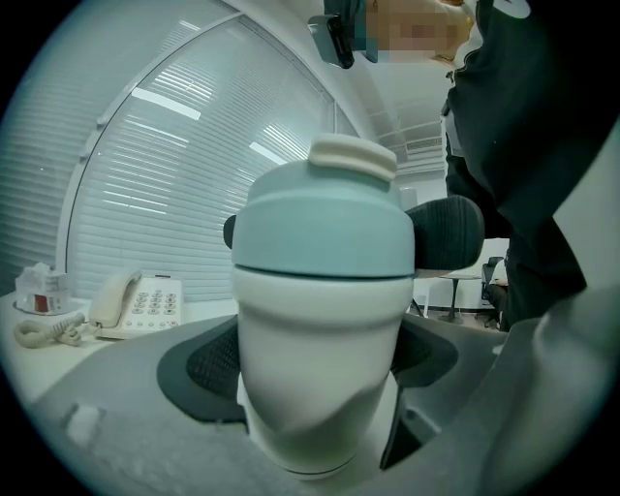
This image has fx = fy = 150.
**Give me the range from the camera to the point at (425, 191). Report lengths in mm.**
2380 millimeters.

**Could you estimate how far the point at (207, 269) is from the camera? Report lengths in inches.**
15.3 inches.

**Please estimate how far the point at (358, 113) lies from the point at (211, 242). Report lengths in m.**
2.303 meters.

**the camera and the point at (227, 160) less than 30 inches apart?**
Yes.

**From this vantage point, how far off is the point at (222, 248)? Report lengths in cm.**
42.7 centimeters.

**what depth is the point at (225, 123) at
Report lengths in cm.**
39.5 centimeters.

